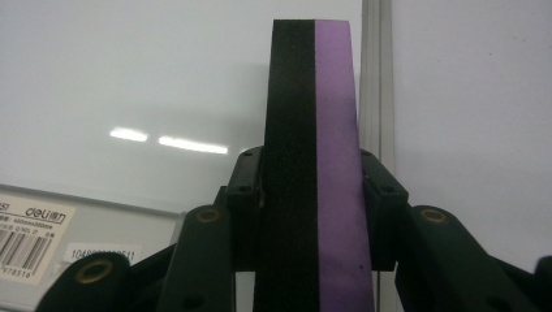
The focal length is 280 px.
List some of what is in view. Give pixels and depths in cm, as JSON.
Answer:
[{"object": "black-and-purple eraser", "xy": [313, 130], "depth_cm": 9.0}]

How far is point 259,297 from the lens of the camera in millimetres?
68

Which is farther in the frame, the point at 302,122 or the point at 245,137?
the point at 245,137

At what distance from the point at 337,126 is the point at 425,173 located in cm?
7.6

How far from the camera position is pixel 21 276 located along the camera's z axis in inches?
4.47

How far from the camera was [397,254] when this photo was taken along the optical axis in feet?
0.242

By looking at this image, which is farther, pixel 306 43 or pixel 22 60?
pixel 22 60

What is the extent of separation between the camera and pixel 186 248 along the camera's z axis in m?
0.059

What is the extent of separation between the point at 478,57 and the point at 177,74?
180mm

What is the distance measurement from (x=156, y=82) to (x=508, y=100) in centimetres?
19.8

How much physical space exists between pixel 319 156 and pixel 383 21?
135 mm

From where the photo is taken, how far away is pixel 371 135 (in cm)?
14.2

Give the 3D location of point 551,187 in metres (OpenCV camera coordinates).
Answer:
(0.134, 0.016, 0.137)

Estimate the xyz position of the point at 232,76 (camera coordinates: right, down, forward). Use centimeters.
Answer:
(-2.4, -4.5, 16.0)

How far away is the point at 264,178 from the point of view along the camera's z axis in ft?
0.272

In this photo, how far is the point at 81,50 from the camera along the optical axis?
0.167 meters

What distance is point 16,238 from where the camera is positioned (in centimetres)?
11.9
